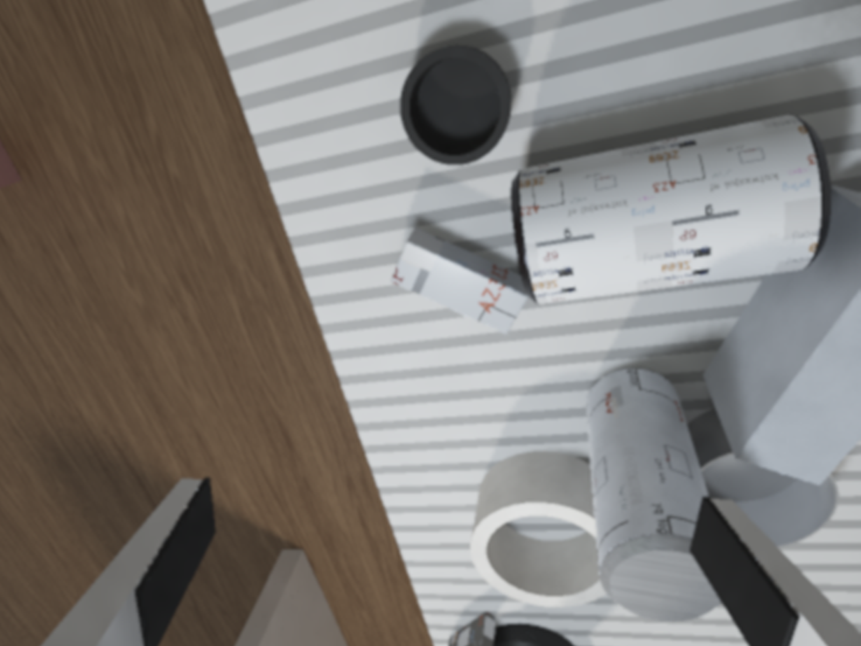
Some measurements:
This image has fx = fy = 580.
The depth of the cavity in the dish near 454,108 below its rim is 1.6 cm.
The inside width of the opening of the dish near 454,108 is 4.4 cm.
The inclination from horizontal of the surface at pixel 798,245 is 20°.
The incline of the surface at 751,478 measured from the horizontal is 0°.
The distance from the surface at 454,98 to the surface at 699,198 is 12.6 cm.
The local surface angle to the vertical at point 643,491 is 0°.
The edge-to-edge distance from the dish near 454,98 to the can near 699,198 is 1.6 cm.
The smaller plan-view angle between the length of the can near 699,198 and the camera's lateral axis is 14°.
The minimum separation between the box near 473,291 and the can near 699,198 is 0.8 cm.
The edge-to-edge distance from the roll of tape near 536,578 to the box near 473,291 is 10.4 cm.
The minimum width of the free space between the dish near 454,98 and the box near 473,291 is 4.5 cm.
